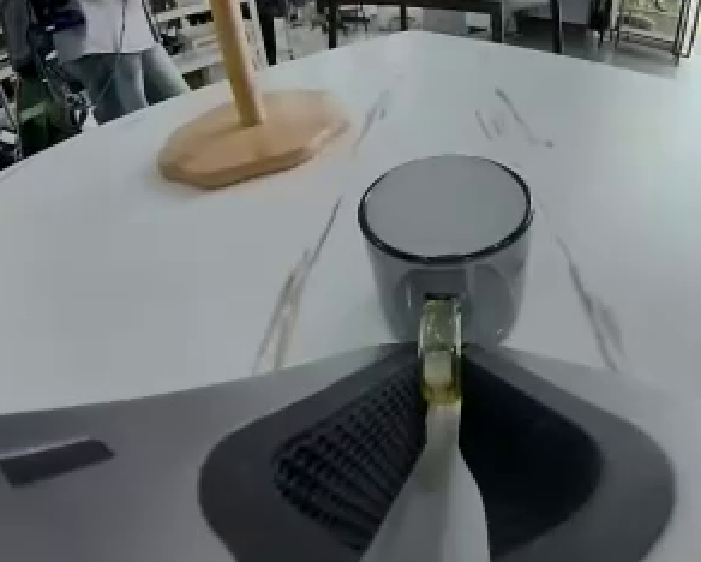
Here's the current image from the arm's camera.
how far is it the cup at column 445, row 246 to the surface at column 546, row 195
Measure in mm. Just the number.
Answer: 109
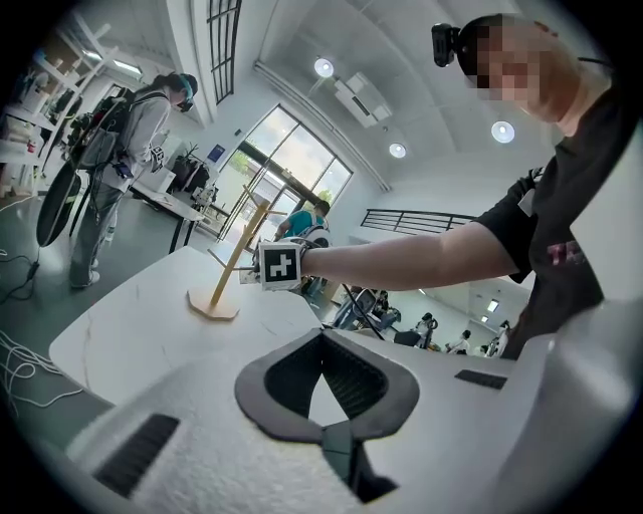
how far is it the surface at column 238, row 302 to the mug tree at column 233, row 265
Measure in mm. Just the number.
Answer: 164
